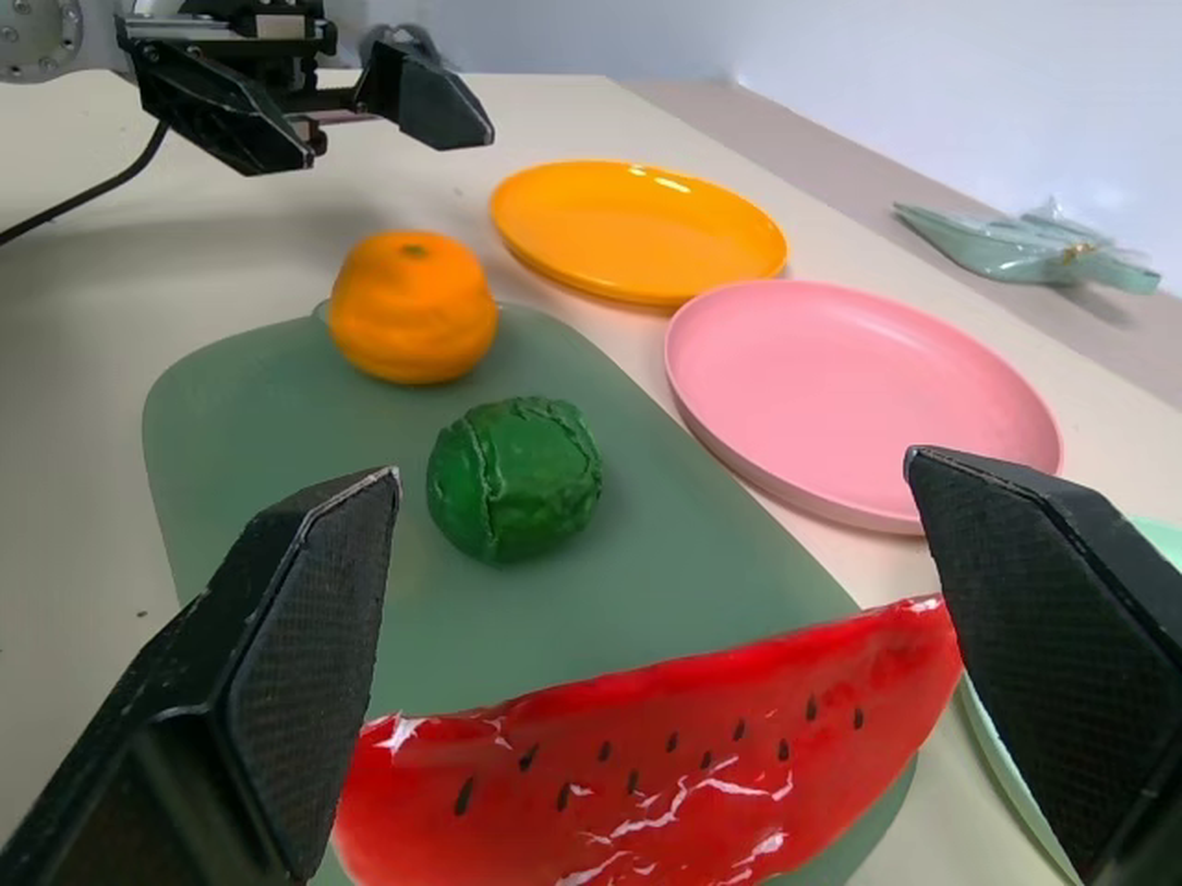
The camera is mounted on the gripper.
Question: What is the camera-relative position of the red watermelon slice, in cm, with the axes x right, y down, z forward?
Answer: (2.7, 7.3, 16.0)

